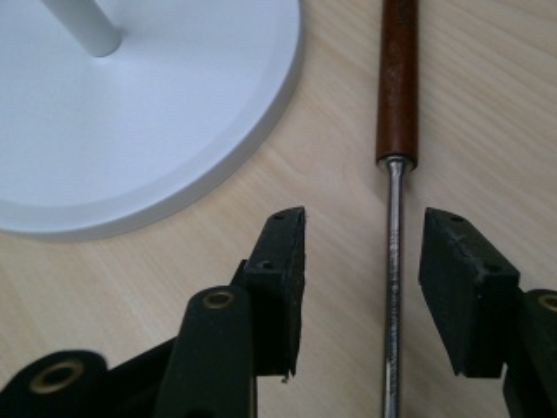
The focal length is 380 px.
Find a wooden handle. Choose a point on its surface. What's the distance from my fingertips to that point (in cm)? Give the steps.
Where the fingertips would meet: pixel (356, 238), depth ≈ 11.2 cm
Wooden handle: pixel (397, 143), depth ≈ 15.1 cm
Forward = object depth - fingertip depth = 15.1 - 11.2 = 3.9 cm
Right of the fingertips ≈ 2.0 cm
Down from the fingertips ≈ -3.5 cm
Distance = sqrt(forward^2 + right^2 + down^2) = sqrt(3.9^2 + 2.0^2 + (-3.5)^2) = 5.6 cm
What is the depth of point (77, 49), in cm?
19.8
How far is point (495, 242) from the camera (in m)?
0.15
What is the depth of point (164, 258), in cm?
16.2
